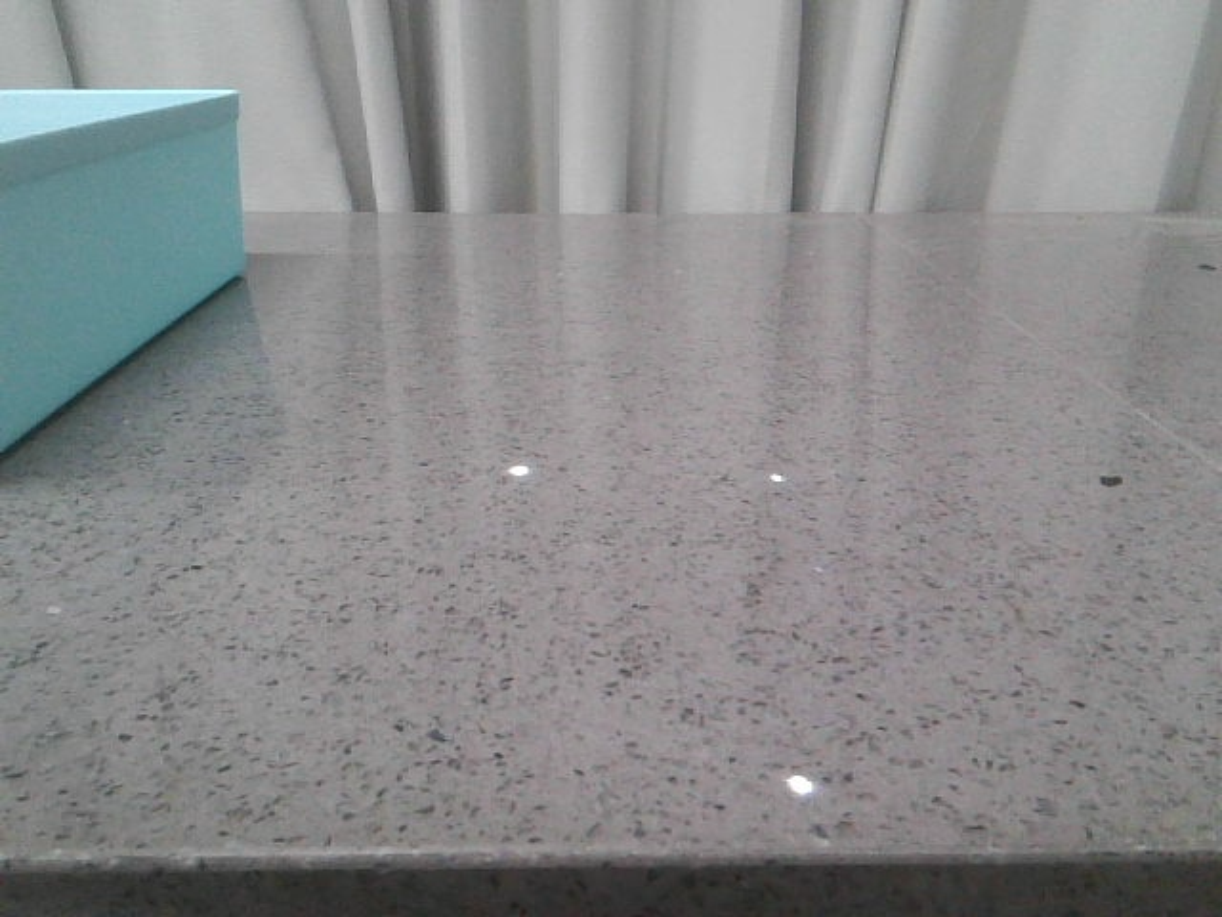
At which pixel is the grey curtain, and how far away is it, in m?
(344, 106), 0.790 m
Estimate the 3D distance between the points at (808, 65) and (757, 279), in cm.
17.8
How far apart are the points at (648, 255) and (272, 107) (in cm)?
33.1
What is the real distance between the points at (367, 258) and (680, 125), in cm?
29.8
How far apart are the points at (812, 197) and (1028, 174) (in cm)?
18.7
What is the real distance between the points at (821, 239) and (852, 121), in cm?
9.3
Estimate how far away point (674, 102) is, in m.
0.769
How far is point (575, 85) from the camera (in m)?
0.722
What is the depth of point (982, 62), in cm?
74.4
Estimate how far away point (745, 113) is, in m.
0.724
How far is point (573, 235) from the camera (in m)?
0.762
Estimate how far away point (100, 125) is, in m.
0.538
